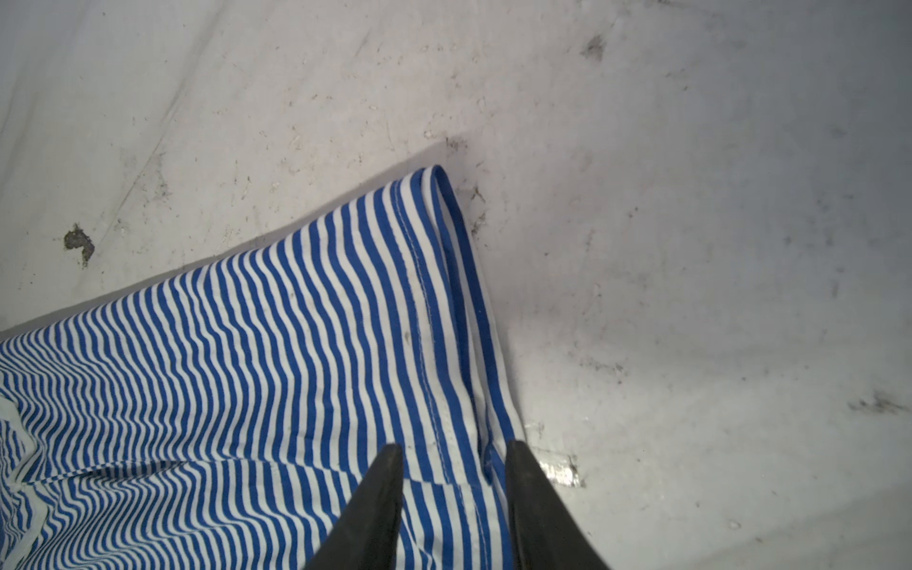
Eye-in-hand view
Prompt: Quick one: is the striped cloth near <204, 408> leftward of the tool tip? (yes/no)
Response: Yes

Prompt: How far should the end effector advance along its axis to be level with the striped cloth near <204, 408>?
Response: 7.4 cm

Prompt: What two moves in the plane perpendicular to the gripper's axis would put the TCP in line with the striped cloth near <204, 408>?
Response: Left by 14.2 cm and down by 6.1 cm

